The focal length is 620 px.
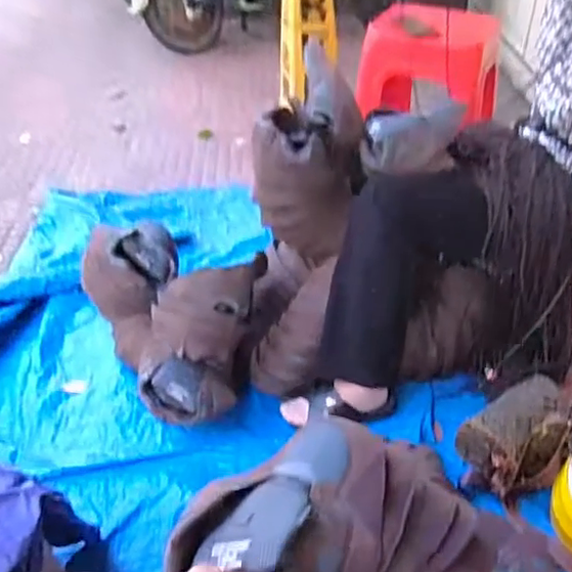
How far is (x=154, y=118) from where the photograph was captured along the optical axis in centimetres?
262.3

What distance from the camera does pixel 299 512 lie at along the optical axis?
458 mm

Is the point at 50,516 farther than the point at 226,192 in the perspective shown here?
No

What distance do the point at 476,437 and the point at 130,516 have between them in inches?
25.58

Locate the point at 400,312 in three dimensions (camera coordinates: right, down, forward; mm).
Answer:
(237, 59, 1262)

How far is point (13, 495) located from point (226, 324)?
1.705 ft

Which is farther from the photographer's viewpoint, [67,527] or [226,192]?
[226,192]

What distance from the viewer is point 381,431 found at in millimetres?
1207

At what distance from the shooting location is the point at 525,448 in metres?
1.033

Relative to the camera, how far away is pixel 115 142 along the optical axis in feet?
8.079

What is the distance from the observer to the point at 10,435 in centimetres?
127.5

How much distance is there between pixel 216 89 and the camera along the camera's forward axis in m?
2.855

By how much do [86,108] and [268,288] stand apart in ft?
5.205

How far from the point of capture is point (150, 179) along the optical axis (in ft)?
7.327

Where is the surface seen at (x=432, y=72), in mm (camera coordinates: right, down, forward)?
(380, -514, 1675)

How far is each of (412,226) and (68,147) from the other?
157.3 cm

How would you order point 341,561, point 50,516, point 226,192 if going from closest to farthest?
point 341,561 < point 50,516 < point 226,192

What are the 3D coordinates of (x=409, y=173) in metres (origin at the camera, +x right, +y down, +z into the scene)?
(0.235, -0.196, 1.192)

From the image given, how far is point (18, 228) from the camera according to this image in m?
1.998

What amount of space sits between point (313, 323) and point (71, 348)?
0.589 meters

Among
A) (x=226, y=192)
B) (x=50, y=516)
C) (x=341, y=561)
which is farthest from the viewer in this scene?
(x=226, y=192)

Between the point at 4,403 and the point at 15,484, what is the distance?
64.4 cm
